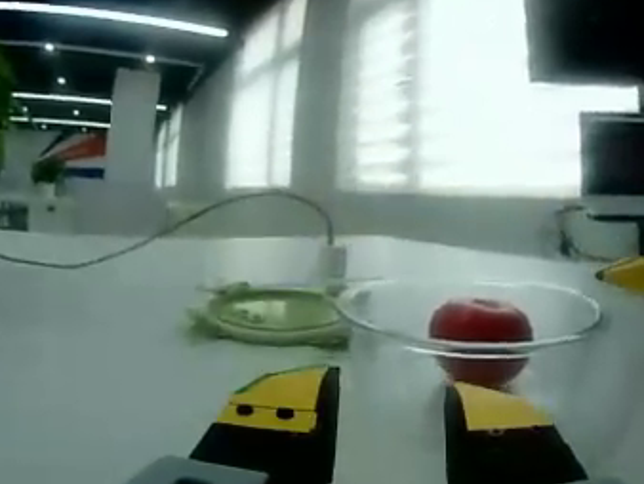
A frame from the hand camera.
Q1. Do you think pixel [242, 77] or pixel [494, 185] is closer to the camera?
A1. pixel [494, 185]

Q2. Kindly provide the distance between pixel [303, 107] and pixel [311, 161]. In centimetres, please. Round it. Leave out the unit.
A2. 44

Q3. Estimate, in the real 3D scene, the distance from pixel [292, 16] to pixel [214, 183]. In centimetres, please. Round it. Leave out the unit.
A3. 212

